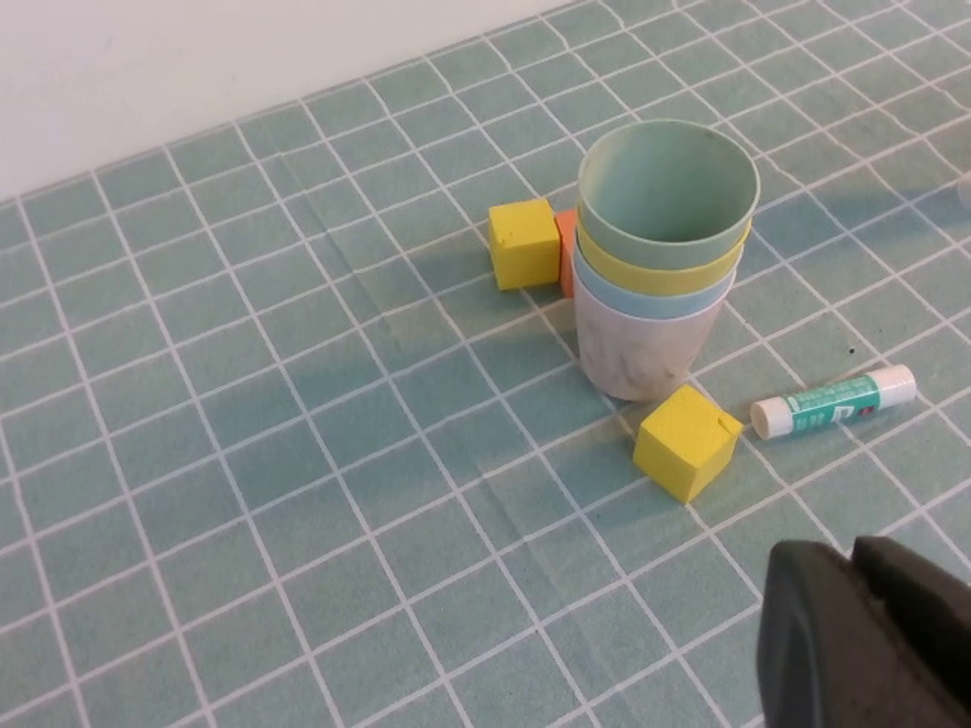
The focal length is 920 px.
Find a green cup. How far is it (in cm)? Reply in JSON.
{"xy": [669, 188], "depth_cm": 42.1}
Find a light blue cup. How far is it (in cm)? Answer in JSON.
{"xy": [634, 304], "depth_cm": 40.0}
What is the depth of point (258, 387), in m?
0.49
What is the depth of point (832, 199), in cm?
57.0
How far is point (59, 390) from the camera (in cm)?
49.4
